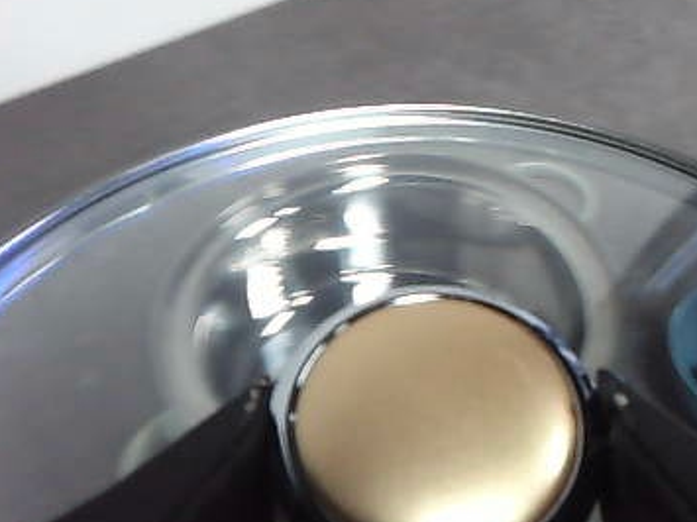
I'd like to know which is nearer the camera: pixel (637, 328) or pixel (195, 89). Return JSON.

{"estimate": "pixel (637, 328)"}

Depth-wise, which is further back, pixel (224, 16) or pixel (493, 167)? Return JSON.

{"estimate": "pixel (224, 16)"}

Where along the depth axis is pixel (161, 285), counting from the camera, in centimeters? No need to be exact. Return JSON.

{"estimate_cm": 20}

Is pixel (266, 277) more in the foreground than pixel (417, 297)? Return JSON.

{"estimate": false}

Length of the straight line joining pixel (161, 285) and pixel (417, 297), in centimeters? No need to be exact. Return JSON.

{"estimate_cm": 9}

